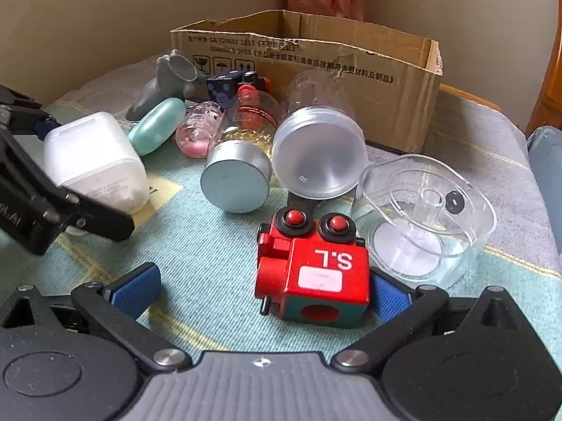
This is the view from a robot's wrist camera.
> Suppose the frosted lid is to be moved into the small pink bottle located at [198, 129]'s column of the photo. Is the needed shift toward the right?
no
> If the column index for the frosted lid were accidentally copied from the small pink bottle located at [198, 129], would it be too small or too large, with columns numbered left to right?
too small
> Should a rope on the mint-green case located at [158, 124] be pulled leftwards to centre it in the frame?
no
